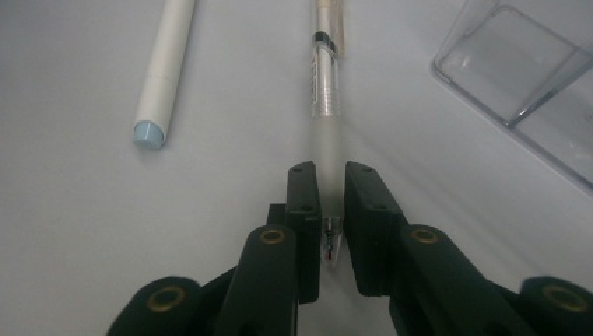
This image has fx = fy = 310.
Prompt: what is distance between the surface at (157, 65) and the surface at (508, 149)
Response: 15.1cm

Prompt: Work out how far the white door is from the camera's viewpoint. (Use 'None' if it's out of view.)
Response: None

